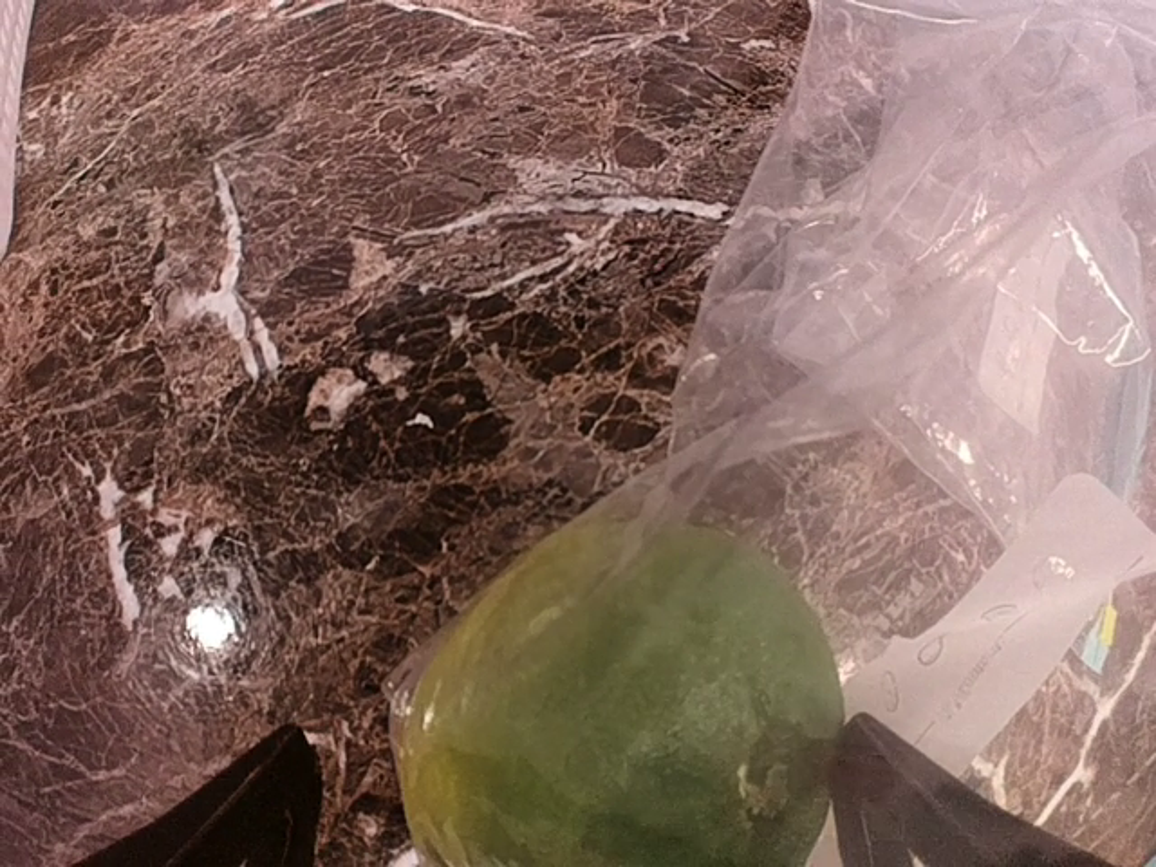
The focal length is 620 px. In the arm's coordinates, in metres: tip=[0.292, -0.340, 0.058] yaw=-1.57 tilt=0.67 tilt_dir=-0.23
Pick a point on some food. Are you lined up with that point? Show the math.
Food: at (624, 712)
Going straight down, the gripper lands at: (577, 764)
Error right in the image: about 0.005 m
Error up in the image: about 0.012 m
Image right, in the arm's axes = (cos(yaw), sin(yaw)) = (cos(-1.57), sin(-1.57)) = (0.001, -1.000)
Image up, in the arm's axes = (-sin(yaw), cos(yaw)) = (1.000, 0.001)
Move = error right * image right + error up * image up = 0.005 * (0.001, -1.000) + 0.012 * (1.000, 0.001) = (0.012, -0.005) m
Goal = tip + move = (0.292, -0.340) + (0.012, -0.005) = (0.304, -0.345) m
Length of the move = sqrt(0.012^2 + (-0.005)^2) = 0.013 m
Lined up (within 0.02 m)? 0.013 < 0.02, so yes
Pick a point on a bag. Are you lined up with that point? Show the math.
Bag: at (913, 396)
Going straight down, the gripper lands at: (577, 764)
Error right in the image: about 0.109 m
Error up in the image: about 0.078 m
Image right, in the arm's axes = (cos(yaw), sin(yaw)) = (cos(-1.57), sin(-1.57)) = (0.001, -1.000)
Image up, in the arm's axes = (-sin(yaw), cos(yaw)) = (1.000, 0.001)
Move = error right * image right + error up * image up = 0.109 * (0.001, -1.000) + 0.078 * (1.000, 0.001) = (0.078, -0.109) m
Goal = tip + move = (0.292, -0.340) + (0.078, -0.109) = (0.370, -0.449) m
Length of the move = sqrt(0.078^2 + (-0.109)^2) = 0.134 m
Lined up (within 0.02 m)? 0.134 >= 0.02, so no
